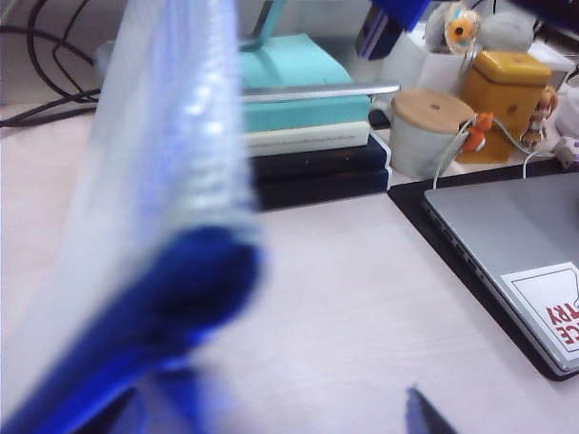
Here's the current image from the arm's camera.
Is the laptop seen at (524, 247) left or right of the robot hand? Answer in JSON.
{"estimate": "right"}

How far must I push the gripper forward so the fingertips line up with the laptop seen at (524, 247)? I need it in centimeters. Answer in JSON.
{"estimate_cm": 31.5}

